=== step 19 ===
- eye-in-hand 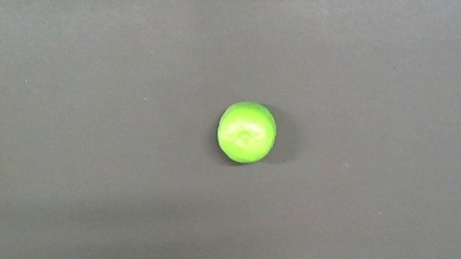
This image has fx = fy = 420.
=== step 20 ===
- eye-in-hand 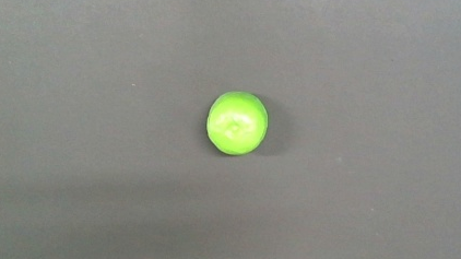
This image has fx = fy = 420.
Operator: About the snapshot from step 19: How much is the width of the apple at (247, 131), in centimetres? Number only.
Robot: 7.6
